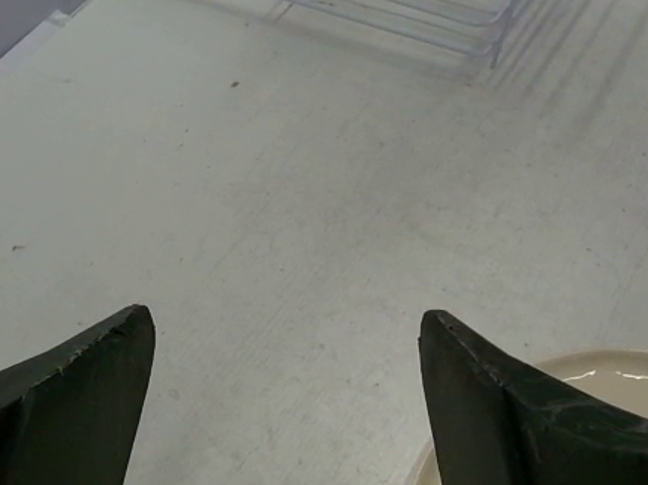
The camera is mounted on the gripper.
The camera depth at the spot at (x=448, y=210) is thirty-seven centimetres.
The photo places the spot at (x=433, y=256) at a depth of thirty-six centimetres.
Checking the spot at (x=297, y=449) against the spot at (x=503, y=370), the one with less depth is the spot at (x=503, y=370).
As far as I can tell, the spot at (x=44, y=445) is nine centimetres from the camera.
From the spot at (x=503, y=370) to the spot at (x=546, y=253) it is twenty-six centimetres.
Taking depth into account, the spot at (x=297, y=449) and the spot at (x=433, y=256) are fourteen centimetres apart.
In camera coordinates, the spot at (x=177, y=33) has a depth of fifty-two centimetres.
